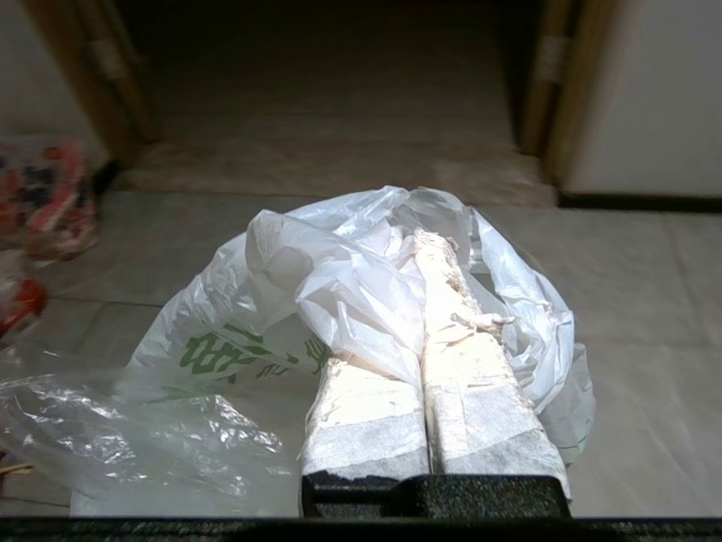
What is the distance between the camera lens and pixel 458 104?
148.8 centimetres

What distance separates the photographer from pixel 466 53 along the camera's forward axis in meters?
1.699

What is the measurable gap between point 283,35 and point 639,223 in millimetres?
1475

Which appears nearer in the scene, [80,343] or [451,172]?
[80,343]

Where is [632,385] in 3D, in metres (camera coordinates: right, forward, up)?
(0.477, 0.850, -0.201)

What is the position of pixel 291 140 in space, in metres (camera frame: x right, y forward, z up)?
(-0.204, 1.428, 0.382)

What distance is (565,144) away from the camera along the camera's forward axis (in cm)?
110.2

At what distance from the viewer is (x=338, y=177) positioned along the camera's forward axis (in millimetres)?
1298

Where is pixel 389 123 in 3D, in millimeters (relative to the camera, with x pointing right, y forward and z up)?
(85, 1442, 435)

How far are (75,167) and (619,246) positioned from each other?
4.105 feet

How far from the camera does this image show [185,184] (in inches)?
52.38

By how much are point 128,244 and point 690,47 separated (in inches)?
49.01

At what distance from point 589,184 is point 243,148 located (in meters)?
0.930

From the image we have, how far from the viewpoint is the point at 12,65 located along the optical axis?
1082 millimetres

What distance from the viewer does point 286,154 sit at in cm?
138.4

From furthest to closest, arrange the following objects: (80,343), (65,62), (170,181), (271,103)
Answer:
(271,103) > (170,181) > (65,62) > (80,343)

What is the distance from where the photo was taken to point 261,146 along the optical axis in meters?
1.417

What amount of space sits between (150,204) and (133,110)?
30.5cm

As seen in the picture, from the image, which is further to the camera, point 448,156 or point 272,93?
point 272,93

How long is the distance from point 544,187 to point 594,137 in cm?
21.5

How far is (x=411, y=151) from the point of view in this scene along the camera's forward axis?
1343mm

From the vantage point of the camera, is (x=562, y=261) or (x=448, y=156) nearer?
(x=562, y=261)

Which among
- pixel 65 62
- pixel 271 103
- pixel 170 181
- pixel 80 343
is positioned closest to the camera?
pixel 80 343
